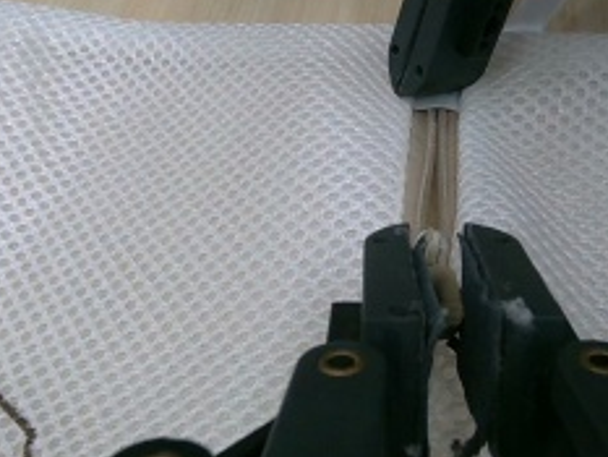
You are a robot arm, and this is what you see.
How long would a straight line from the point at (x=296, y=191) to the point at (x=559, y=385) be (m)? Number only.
0.104

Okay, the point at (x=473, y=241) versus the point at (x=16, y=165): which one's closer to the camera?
point at (x=473, y=241)

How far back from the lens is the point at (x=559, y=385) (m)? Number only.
0.063

